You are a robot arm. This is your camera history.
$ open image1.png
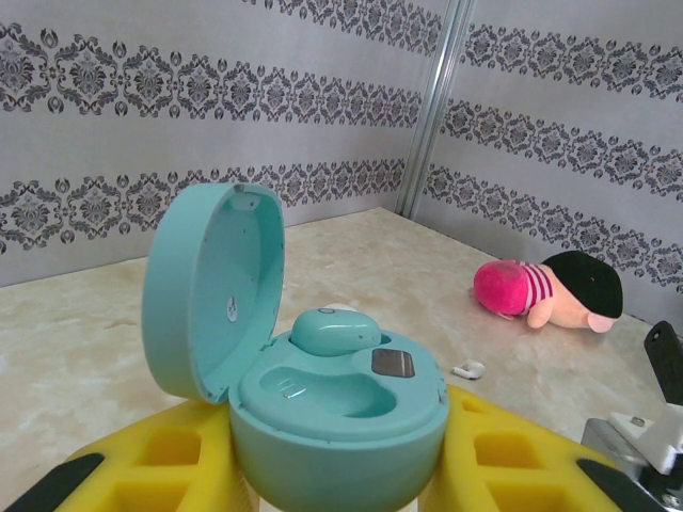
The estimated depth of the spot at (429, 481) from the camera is seven centimetres.
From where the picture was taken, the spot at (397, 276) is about sixty centimetres away.
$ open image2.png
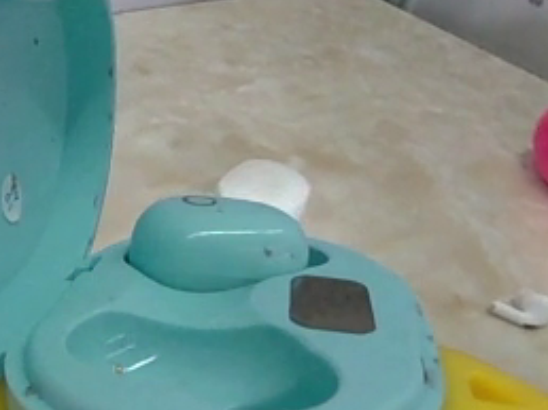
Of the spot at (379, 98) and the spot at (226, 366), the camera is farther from the spot at (379, 98).
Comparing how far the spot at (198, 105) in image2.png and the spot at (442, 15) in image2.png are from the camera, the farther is the spot at (442, 15) in image2.png.
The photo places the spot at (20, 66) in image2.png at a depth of nine centimetres.
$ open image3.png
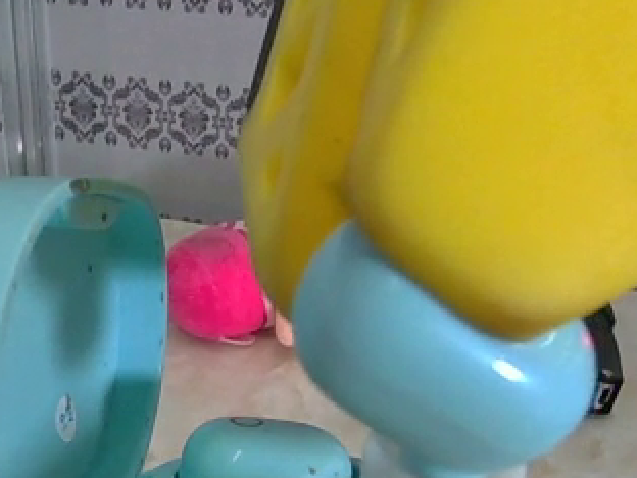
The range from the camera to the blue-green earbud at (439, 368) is five centimetres.
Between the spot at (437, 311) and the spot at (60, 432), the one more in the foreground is the spot at (437, 311).
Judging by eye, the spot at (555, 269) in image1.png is fifty-five centimetres from the camera.
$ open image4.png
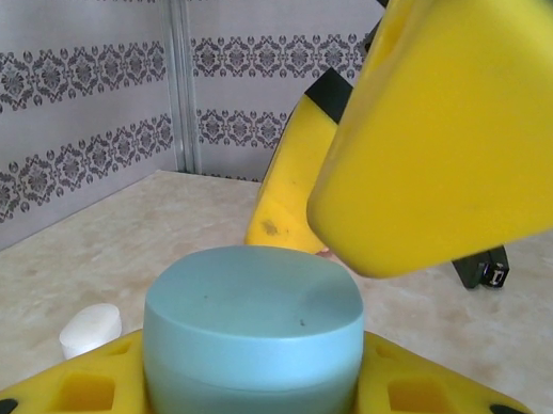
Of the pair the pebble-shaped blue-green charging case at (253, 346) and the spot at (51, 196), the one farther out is the spot at (51, 196).
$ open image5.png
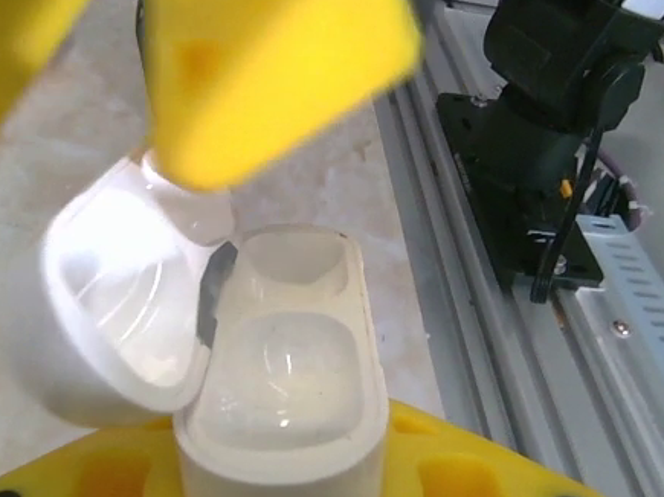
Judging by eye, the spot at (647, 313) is thirty-eight centimetres from the camera.
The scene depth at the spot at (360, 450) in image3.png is forty centimetres.
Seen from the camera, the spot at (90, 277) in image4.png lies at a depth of forty-six centimetres.
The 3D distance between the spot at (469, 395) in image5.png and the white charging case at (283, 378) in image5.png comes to twenty-seven centimetres.
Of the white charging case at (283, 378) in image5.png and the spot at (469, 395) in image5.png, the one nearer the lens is the white charging case at (283, 378) in image5.png.
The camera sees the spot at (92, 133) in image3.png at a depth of eighty-two centimetres.
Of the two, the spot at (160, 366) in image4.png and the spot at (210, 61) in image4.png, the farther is the spot at (210, 61) in image4.png.
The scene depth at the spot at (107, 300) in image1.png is forty-two centimetres.
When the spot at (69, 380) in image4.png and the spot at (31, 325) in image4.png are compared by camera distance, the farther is the spot at (31, 325) in image4.png.
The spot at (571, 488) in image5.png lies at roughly seven centimetres from the camera.
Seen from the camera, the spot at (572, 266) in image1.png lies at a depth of fifty-four centimetres.
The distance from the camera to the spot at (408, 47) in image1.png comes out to seventy-four centimetres.
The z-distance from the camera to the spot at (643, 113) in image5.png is fifty-seven centimetres.
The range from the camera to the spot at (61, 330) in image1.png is thirty-seven centimetres.
